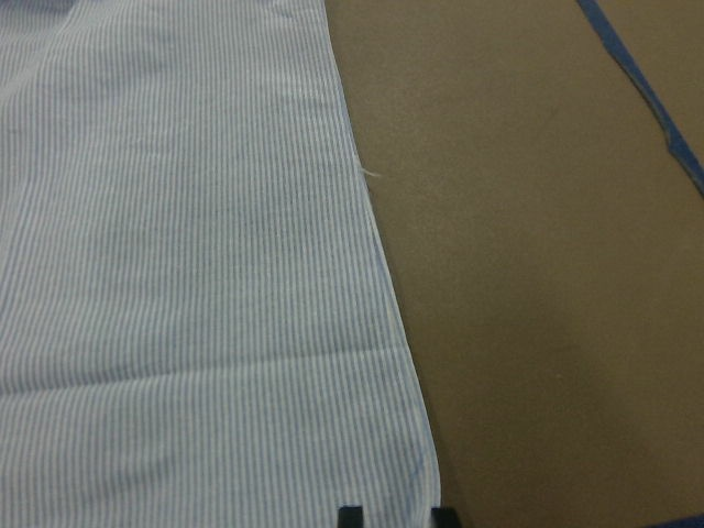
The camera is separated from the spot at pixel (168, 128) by 24.4 cm.
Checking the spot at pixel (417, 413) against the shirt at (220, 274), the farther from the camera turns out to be the shirt at (220, 274).
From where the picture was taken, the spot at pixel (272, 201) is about 22.1 cm away.
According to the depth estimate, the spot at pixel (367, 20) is 27.5 cm from the camera.
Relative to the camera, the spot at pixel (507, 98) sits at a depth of 24.4 cm.
